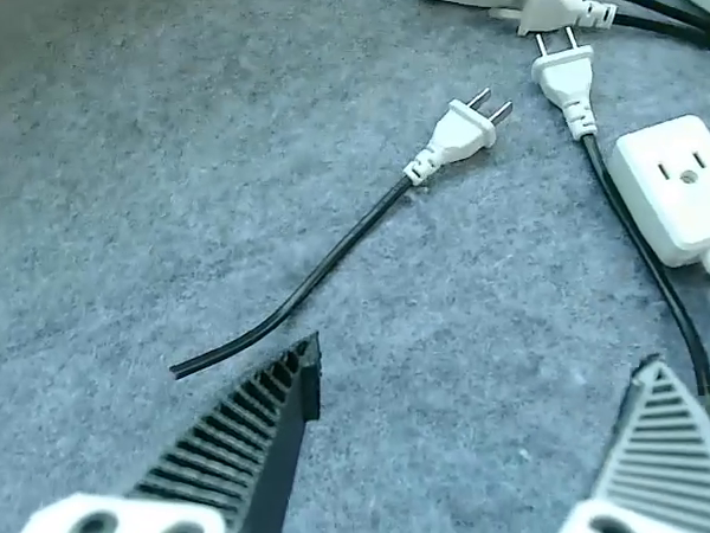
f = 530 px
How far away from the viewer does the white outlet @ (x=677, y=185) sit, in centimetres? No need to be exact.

around 18 centimetres

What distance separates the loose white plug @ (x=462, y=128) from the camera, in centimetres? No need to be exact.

around 22 centimetres

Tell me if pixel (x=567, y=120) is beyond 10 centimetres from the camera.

yes

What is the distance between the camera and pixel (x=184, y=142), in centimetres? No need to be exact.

around 27 centimetres

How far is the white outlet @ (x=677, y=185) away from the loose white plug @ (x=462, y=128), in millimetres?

around 80 millimetres

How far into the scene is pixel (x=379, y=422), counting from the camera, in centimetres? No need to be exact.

around 19 centimetres

